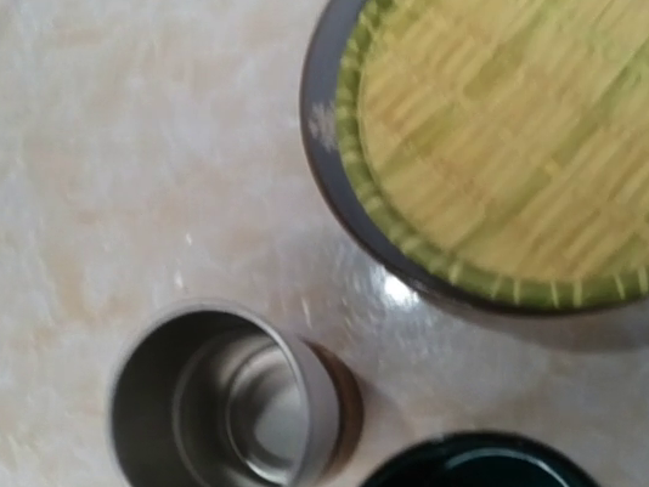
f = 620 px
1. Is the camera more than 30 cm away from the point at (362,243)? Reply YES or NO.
NO.
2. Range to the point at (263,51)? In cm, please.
Close to 33.1 cm.
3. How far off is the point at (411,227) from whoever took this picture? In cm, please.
Close to 23.0 cm.
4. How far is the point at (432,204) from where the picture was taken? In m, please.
The camera is 0.234 m from the point at (432,204).
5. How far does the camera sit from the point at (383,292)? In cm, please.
27.5 cm or so.
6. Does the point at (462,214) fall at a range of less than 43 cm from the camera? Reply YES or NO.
YES.
